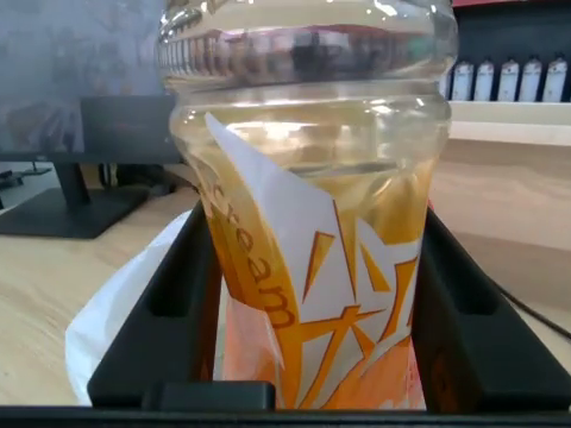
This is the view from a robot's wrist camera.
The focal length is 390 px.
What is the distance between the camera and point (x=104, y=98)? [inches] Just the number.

23.7

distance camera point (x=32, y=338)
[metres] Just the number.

0.398

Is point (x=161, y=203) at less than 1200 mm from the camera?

Yes.

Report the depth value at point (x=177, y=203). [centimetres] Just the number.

71.8

